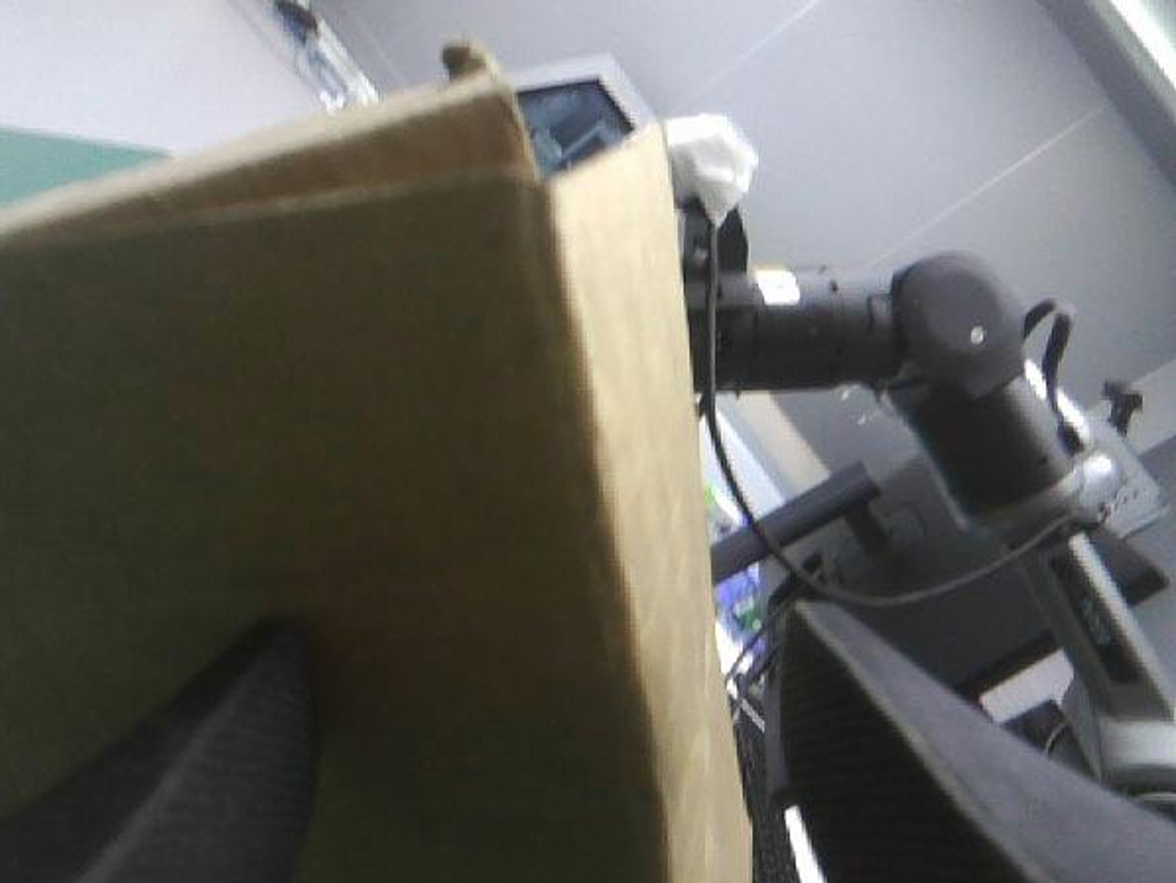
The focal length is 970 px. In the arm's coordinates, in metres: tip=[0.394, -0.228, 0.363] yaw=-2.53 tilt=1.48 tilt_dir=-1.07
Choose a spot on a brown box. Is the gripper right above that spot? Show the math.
Brown box: at (310, 432)
Spot straight below the gripper: (406, 771)
Gap right in the image ≈ -0.042 m
Gap up in the image ≈ 0.003 m
Image right, in the arm's axes = (cos(yaw), sin(yaw)) = (cos(-2.53), sin(-2.53)) = (-0.819, -0.574)
Image up, in the arm's axes = (-sin(yaw), cos(yaw)) = (0.574, -0.819)
Move = gap right × image right + gap up × image up = -0.042 × (-0.819, -0.574) + 0.003 × (0.574, -0.819) = (0.036, 0.022) m
New position = tip + move = (0.394, -0.228) + (0.036, 0.022) = (0.430, -0.206) m
Length of the move = √(0.036² + 0.022²) = 0.042 m
Lined up (within 0.02 m)? 0.042 ≥ 0.02, so no
